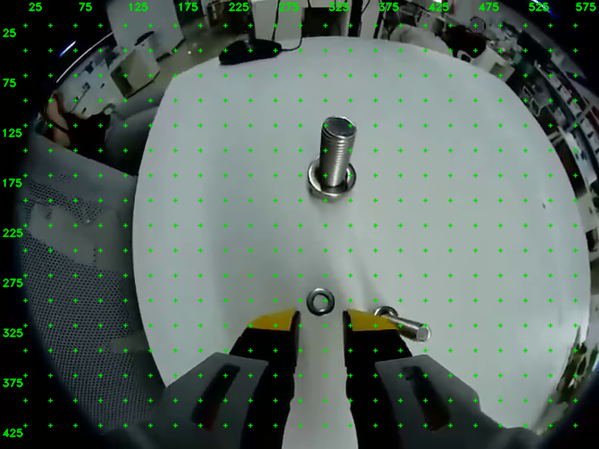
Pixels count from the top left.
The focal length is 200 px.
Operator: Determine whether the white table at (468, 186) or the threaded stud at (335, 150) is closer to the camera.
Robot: threaded stud
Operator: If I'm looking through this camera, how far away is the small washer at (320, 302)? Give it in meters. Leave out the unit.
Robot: 0.128
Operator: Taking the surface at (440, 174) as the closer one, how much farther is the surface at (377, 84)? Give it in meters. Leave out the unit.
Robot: 0.045
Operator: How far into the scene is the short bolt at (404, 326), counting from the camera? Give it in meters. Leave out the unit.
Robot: 0.082
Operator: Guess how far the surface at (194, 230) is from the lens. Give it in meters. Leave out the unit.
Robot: 0.142
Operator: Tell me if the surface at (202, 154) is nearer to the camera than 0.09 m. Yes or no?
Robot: No
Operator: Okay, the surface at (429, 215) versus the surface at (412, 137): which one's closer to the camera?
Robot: surface at (429, 215)
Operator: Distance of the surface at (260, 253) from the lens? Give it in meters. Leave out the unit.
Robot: 0.138
